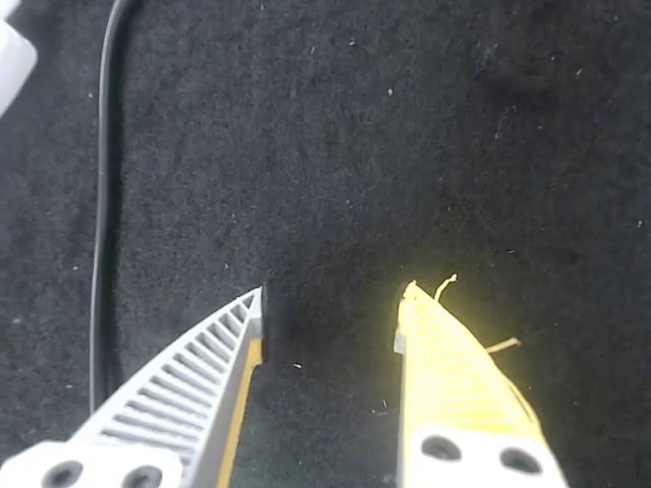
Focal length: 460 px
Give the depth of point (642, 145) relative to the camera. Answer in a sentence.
Looking through the camera, point (642, 145) is about 139 mm away.
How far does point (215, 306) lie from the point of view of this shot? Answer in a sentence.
The picture puts point (215, 306) at a depth of 135 mm.
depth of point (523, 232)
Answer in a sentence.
Point (523, 232) lies at roughly 139 mm from the camera.
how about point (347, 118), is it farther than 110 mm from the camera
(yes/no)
Yes.
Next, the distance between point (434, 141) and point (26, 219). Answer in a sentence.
The distance from point (434, 141) to point (26, 219) is 119 mm.
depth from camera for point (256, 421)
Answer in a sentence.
From the viewpoint of this photo, point (256, 421) is 137 mm away.
